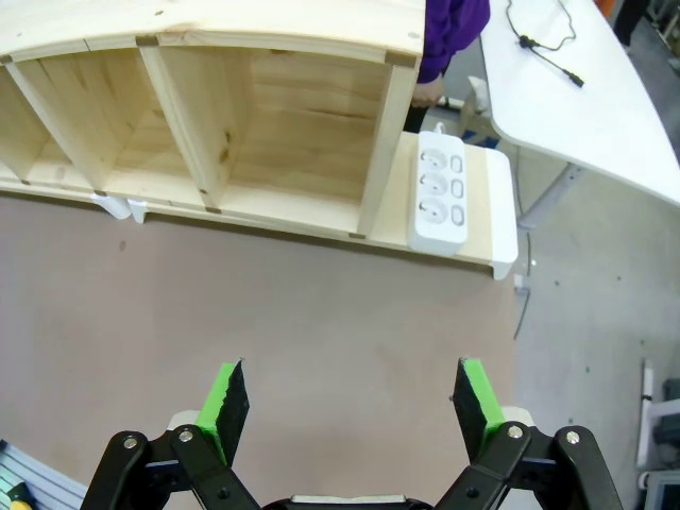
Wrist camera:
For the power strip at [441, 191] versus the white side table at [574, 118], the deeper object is the white side table.
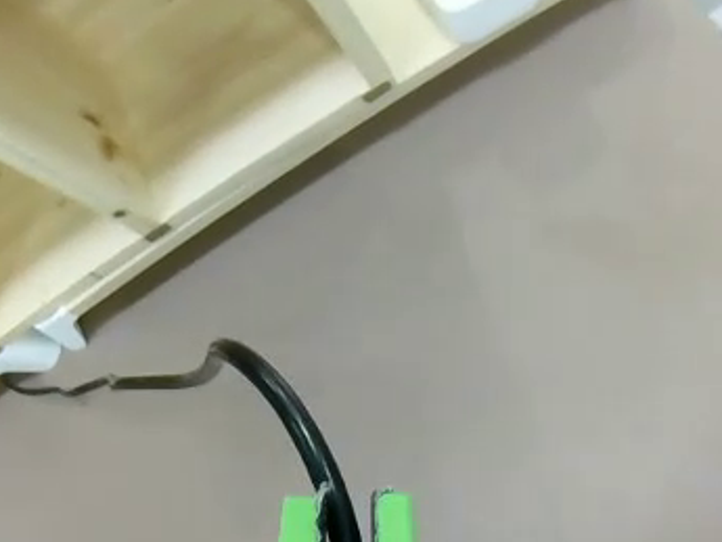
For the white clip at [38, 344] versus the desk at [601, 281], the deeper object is the white clip.
